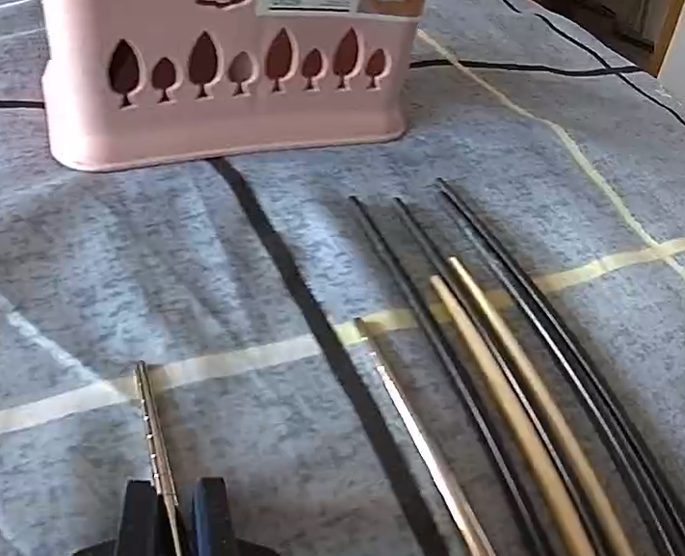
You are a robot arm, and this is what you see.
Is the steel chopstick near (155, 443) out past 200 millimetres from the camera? nope
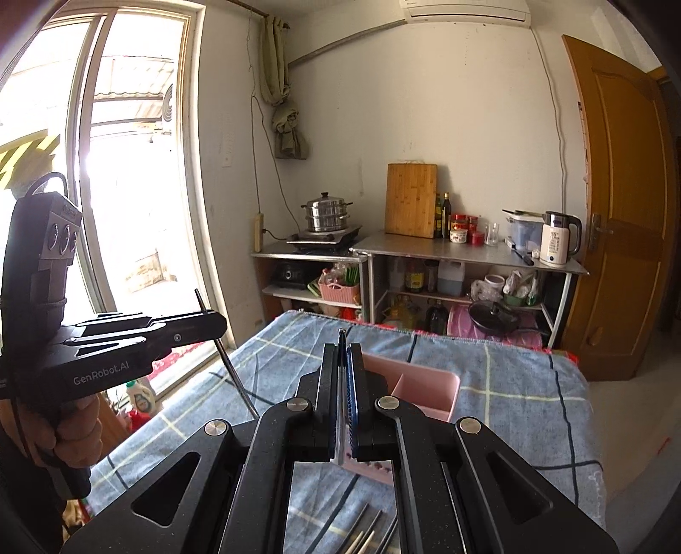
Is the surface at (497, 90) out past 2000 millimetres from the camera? nope
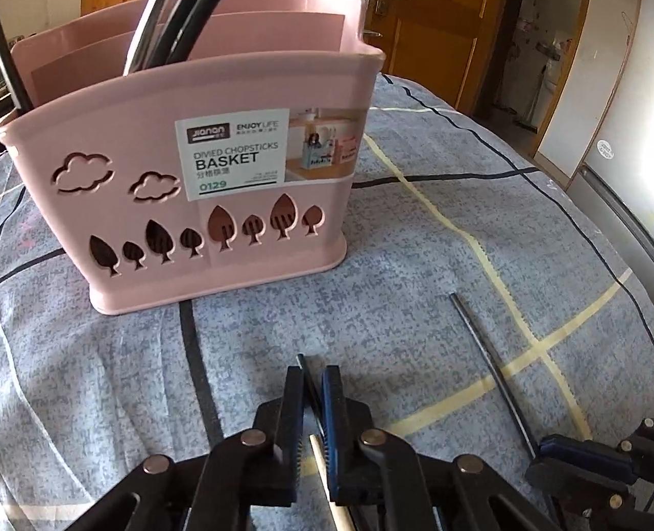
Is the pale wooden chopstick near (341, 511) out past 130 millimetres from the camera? nope
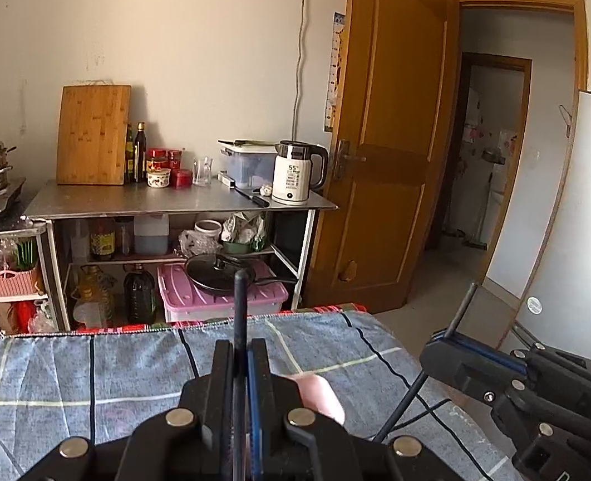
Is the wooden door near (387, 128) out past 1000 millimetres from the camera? yep
